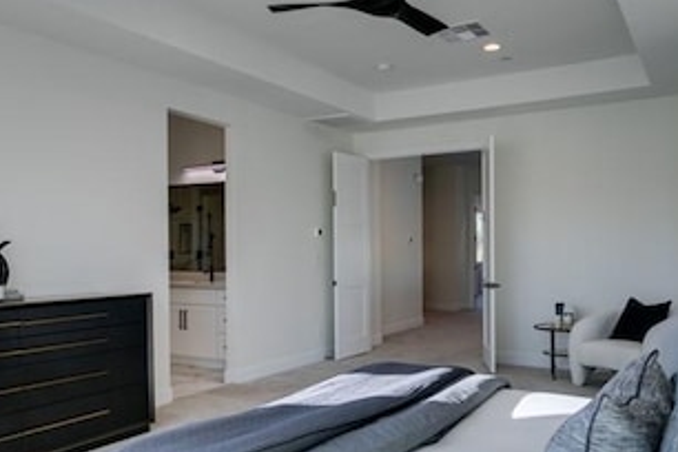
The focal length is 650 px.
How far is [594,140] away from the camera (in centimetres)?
628

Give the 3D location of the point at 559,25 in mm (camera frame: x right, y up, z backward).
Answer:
(1578, 1435, -4786)

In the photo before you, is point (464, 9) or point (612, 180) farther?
point (612, 180)

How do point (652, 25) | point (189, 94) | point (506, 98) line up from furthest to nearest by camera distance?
point (506, 98) > point (189, 94) > point (652, 25)

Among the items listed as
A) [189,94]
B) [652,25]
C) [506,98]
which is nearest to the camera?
[652,25]

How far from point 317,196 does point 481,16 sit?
274 centimetres

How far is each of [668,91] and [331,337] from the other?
3.91 m

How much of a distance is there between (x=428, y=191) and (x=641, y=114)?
5.41 metres

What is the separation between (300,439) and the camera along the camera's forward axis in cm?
174

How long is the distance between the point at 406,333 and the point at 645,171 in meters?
3.65

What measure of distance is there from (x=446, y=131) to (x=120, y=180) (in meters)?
3.76

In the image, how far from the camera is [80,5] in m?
3.61

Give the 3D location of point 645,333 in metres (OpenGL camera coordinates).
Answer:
(2.40, -0.85, -5.14)

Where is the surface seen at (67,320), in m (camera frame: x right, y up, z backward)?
(-1.54, -0.54, -3.61)

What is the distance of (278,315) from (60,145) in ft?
8.90

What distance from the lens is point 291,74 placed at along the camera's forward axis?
5.45 meters

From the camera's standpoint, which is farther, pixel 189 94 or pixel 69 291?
pixel 189 94

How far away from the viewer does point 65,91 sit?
4.19 m

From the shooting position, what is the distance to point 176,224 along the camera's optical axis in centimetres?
726

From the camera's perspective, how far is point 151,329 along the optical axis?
4257mm

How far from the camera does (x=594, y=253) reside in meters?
6.25

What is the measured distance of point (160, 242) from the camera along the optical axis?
4825 millimetres

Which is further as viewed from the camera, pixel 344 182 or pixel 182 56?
pixel 344 182
